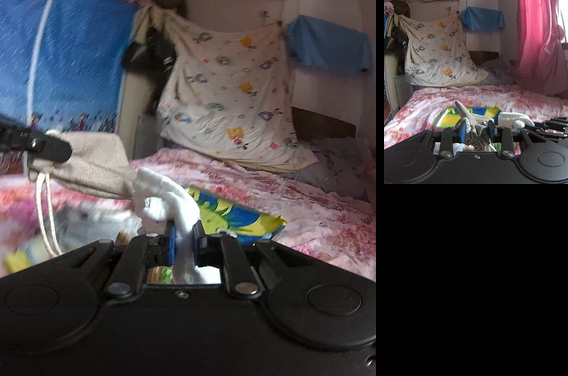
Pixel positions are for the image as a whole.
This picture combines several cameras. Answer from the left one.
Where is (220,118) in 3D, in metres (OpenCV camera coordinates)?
(0.256, -0.544, 1.636)

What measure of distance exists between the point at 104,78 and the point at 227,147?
1.035m

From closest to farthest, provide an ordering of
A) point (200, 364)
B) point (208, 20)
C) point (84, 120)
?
1. point (200, 364)
2. point (84, 120)
3. point (208, 20)

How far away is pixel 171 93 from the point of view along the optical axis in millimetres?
1664

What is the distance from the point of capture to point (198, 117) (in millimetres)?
1634

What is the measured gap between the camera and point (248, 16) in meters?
1.711

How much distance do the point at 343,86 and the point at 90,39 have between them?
2.163m

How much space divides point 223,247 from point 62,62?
139.8 cm

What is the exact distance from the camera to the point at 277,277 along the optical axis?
62 millimetres

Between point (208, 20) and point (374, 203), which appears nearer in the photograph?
point (374, 203)

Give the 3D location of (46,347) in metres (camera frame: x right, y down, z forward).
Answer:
(-0.034, 0.038, 0.033)

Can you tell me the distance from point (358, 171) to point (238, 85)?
1.194 m

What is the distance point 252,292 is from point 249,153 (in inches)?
53.52

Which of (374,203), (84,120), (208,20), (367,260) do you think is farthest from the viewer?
(208,20)

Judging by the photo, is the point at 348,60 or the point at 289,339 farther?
the point at 348,60

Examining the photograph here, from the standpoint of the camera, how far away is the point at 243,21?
5.703 ft

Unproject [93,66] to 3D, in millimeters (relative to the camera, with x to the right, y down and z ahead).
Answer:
(-654, -854, 1248)

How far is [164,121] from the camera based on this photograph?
5.092 feet

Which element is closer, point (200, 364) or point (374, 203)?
point (200, 364)

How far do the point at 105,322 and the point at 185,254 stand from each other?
8.0 cm

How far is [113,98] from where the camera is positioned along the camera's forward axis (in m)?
1.570

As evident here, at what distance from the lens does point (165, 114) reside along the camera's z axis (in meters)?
1.578

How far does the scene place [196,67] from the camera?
174.1 centimetres
